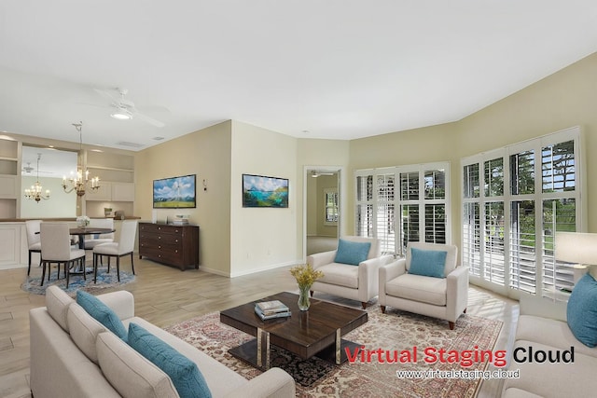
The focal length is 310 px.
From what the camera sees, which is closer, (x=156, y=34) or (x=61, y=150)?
(x=156, y=34)

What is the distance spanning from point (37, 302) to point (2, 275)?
2477mm

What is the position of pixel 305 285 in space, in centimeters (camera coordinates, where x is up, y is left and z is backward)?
(-77, -6, -270)

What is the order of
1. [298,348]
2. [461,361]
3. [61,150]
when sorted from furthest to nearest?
1. [61,150]
2. [461,361]
3. [298,348]

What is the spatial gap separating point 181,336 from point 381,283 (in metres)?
2.29

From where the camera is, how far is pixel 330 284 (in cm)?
414

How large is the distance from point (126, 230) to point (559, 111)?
661cm

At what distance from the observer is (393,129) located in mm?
6188

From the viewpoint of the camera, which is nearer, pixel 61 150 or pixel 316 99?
pixel 316 99

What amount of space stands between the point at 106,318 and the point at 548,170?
4690 millimetres

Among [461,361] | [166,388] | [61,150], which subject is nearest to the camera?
[166,388]

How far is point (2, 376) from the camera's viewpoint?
234cm

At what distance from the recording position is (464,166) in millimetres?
5379

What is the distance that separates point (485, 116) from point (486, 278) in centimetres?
255

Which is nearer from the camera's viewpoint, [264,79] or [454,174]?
[264,79]

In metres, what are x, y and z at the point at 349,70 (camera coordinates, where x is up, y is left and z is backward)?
(1.52, -0.60, -3.61)

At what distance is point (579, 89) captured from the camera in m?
3.37

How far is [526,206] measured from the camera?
406cm

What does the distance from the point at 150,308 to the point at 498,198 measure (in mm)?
5036

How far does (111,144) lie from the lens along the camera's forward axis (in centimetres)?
770

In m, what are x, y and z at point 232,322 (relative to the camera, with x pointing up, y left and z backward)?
(-1.03, 0.54, -2.53)

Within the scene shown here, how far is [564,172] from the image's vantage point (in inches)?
139

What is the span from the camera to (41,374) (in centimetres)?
165
